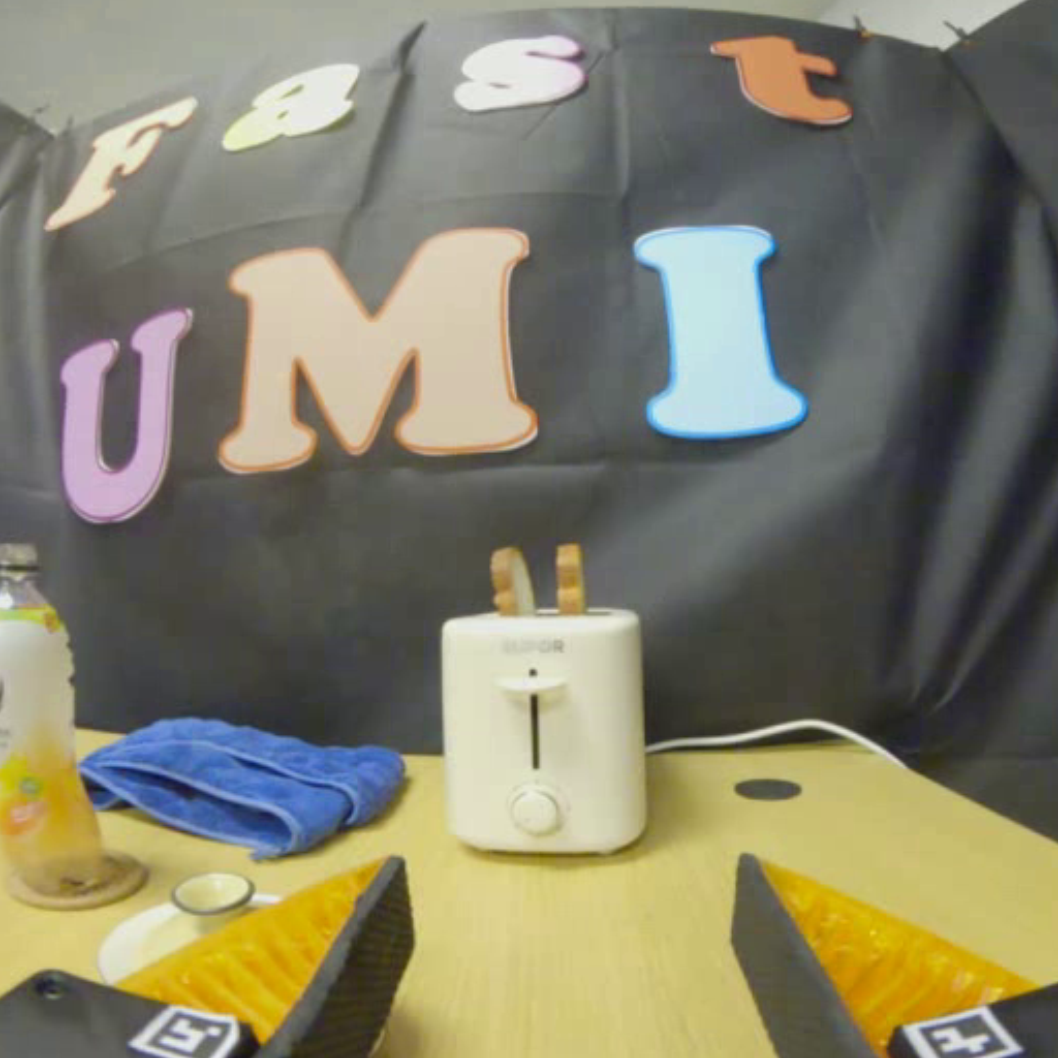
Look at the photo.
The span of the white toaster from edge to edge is 0.137 metres.
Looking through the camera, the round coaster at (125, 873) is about 0.327 metres away.
